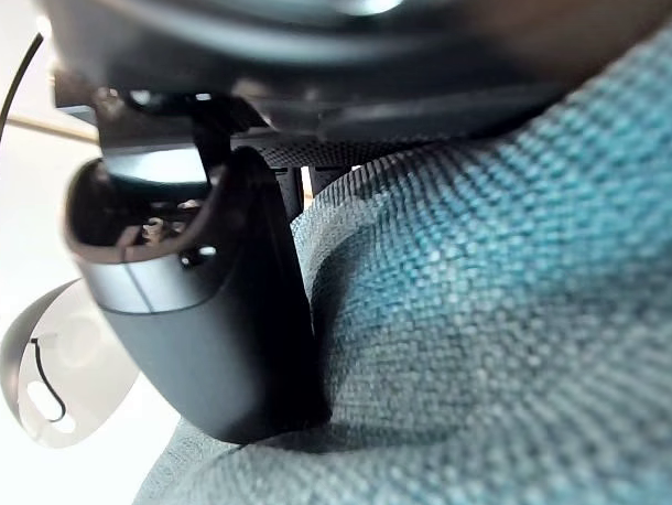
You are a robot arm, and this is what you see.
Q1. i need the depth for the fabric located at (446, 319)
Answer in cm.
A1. Roughly 5.4 centimeters.

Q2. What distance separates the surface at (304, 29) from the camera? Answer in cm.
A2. Roughly 4.3 centimeters from the viewpoint.

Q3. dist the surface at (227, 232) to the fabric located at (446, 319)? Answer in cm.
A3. I get 3.9 centimeters.

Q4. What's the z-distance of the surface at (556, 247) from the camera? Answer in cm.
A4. 4.6 centimeters.

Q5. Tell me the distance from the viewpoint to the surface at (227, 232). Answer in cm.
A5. Somewhere near 5.4 centimeters.

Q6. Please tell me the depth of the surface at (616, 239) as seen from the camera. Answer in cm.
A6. Maybe 4.2 centimeters.

